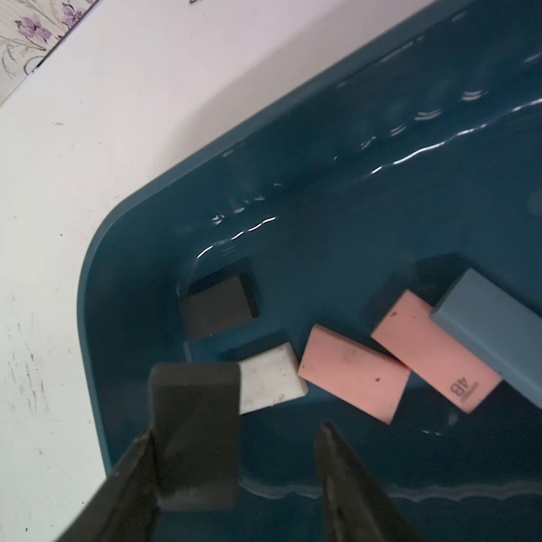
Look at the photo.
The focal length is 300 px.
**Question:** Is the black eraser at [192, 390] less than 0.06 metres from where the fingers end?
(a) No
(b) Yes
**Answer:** (b)

